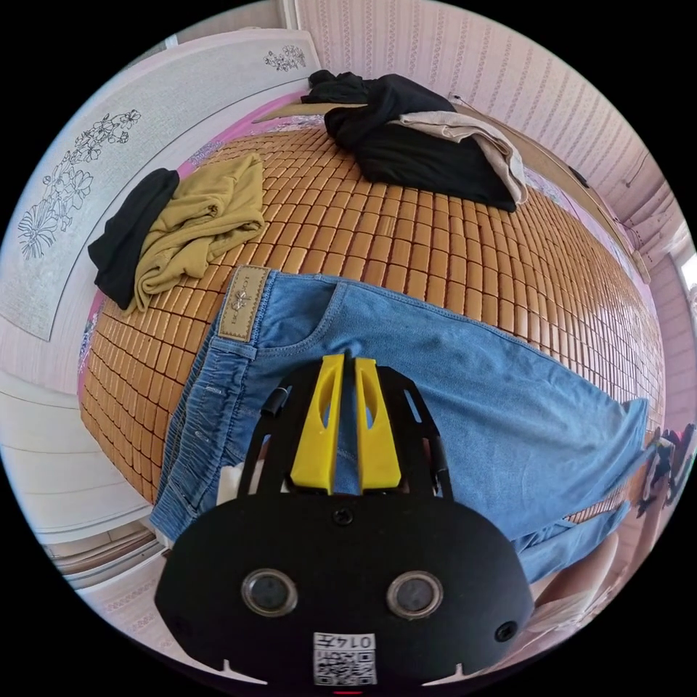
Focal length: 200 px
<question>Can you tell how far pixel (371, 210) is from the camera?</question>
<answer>24.6 centimetres.</answer>
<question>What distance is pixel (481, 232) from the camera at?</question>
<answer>24.0 centimetres.</answer>
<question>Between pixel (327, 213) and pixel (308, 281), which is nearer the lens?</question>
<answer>Pixel (308, 281).</answer>
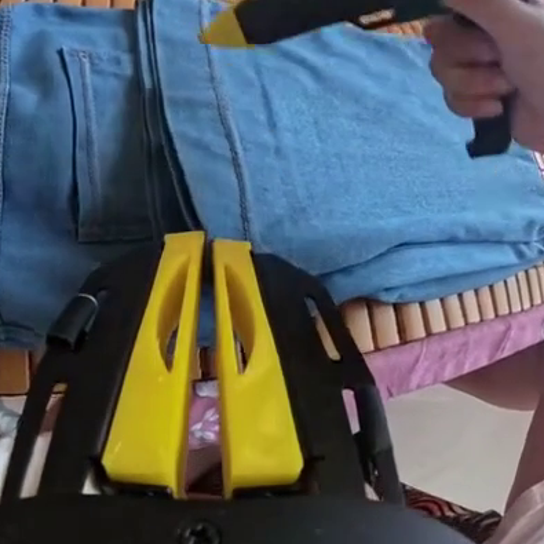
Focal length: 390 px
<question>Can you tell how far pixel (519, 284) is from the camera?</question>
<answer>37.0 centimetres.</answer>
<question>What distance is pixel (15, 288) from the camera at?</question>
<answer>18.2 centimetres.</answer>
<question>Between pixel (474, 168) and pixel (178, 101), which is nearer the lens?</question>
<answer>Pixel (178, 101).</answer>
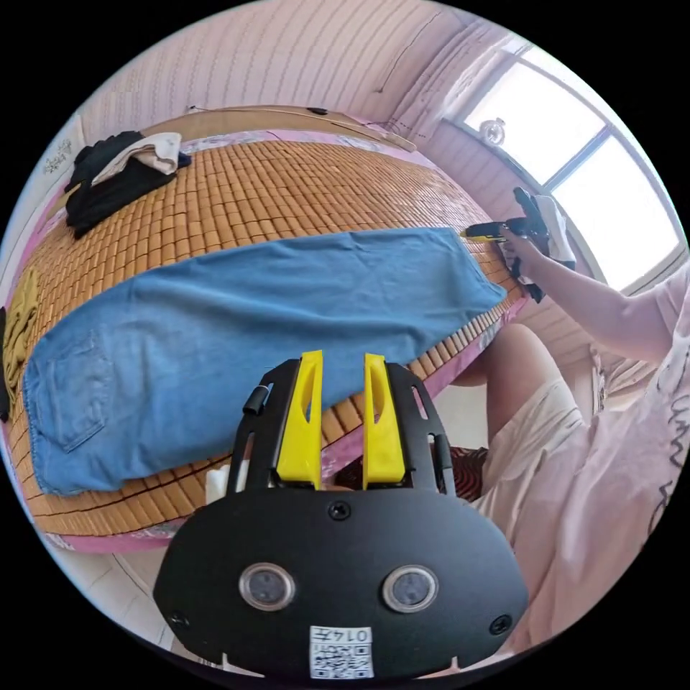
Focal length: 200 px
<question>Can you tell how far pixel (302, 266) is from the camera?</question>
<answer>27.7 centimetres.</answer>
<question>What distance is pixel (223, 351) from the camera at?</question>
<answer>20.3 centimetres.</answer>
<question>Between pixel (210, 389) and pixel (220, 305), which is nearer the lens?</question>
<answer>Pixel (210, 389).</answer>
